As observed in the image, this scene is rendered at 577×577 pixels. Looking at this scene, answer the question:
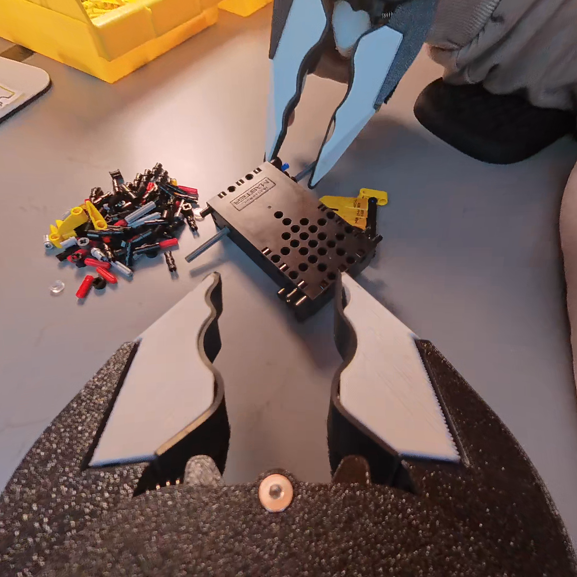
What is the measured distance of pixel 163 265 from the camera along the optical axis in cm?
20.5

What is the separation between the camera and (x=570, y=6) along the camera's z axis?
259 millimetres

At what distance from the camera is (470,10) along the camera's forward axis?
0.859 ft

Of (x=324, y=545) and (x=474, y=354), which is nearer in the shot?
(x=324, y=545)

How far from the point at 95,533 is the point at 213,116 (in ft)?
1.08

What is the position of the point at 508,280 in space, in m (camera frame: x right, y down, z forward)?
(0.162, -0.004, 0.219)

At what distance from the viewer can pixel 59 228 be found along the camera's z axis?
201 millimetres

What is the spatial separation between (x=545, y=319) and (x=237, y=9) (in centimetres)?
50.0

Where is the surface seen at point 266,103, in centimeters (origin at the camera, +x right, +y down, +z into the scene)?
(-2.3, -18.7, 31.5)

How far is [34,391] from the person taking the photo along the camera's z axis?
15.7cm

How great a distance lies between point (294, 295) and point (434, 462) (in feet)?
0.41

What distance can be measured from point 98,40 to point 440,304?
0.36 meters

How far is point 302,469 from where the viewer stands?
0.15 meters

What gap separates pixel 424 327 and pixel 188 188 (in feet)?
0.67

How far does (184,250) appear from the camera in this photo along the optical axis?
21.3 centimetres

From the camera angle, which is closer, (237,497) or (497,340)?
(237,497)

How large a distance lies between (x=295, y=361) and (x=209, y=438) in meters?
0.11

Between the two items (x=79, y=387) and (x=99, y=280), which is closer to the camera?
(x=79, y=387)

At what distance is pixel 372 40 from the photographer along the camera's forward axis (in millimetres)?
196

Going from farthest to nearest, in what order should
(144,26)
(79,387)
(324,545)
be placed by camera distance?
(144,26), (79,387), (324,545)

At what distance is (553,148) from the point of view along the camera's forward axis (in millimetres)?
307

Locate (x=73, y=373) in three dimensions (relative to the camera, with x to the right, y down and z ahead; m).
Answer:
(-0.122, 0.050, 0.163)

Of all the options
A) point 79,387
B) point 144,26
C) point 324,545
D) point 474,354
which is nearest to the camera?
point 324,545
